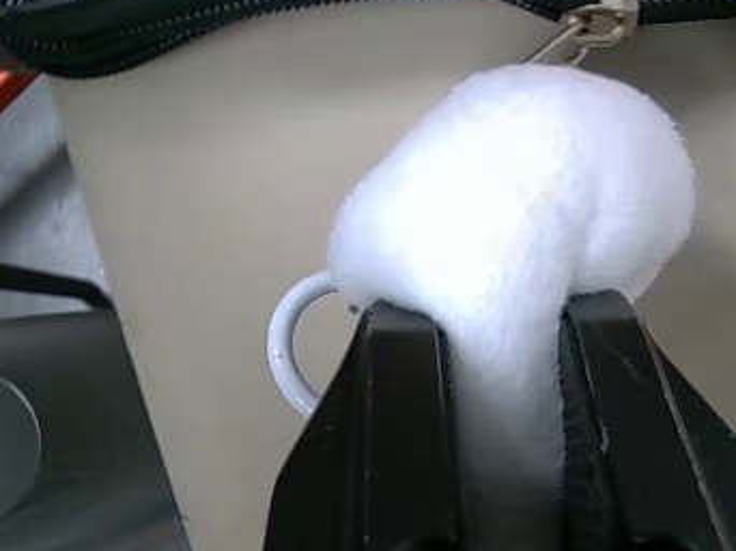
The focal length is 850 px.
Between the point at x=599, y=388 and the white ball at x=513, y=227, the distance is 1.7 centimeters.
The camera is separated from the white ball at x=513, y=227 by 7.9 centimeters.
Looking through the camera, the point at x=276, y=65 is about 14.3 centimeters away.
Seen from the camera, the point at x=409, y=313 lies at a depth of 8.2 centimeters.
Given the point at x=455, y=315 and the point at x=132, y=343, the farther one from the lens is the point at x=132, y=343.
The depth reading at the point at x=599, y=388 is 7.2 centimeters.
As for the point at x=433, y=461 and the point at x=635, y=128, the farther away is the point at x=635, y=128.
